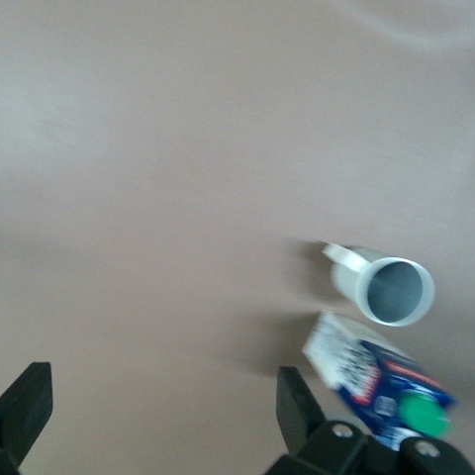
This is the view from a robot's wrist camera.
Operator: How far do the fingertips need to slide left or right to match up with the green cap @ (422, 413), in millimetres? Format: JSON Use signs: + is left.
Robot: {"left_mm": -226}
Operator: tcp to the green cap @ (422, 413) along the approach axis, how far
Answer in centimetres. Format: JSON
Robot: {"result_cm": 17.9}
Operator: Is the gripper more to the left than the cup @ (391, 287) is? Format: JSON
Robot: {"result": true}
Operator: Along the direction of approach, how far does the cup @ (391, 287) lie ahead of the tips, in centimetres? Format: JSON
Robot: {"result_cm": 34.9}
